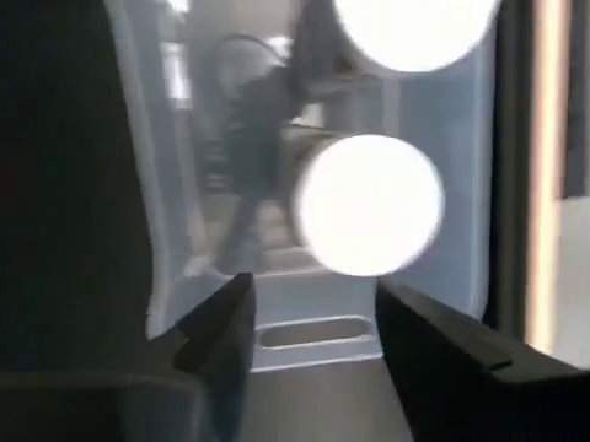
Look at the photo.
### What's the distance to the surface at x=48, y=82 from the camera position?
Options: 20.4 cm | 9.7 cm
20.4 cm

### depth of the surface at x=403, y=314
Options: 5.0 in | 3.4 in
3.4 in

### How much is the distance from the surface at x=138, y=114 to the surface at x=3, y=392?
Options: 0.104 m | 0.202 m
0.202 m

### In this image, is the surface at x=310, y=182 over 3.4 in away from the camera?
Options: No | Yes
Yes

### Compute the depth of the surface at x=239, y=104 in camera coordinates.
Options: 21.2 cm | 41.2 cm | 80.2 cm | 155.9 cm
21.2 cm

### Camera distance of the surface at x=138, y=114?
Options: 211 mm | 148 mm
211 mm

